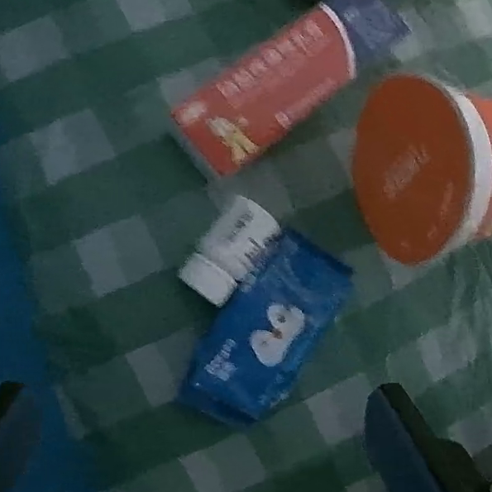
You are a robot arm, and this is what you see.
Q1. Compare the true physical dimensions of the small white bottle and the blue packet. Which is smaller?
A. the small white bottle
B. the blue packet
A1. A.

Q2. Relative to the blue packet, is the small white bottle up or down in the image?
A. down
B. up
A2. B.

